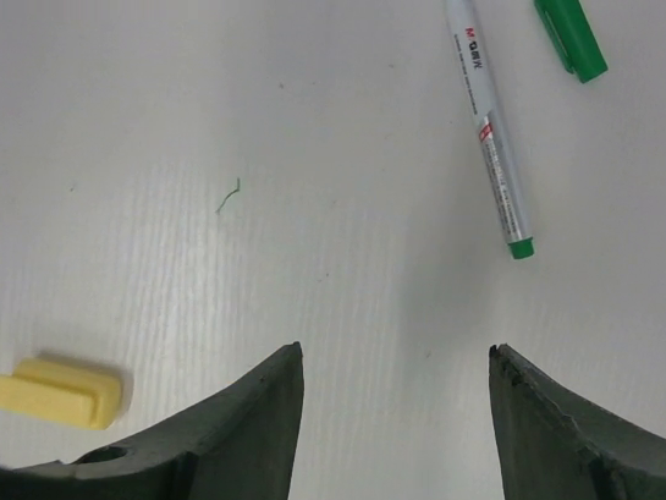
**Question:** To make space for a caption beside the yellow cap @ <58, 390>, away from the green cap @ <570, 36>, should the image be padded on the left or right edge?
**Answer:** left

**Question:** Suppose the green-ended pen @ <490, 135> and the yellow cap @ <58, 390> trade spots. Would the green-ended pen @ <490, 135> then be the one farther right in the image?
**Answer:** no

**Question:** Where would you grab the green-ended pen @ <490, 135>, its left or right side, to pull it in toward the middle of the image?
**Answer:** left

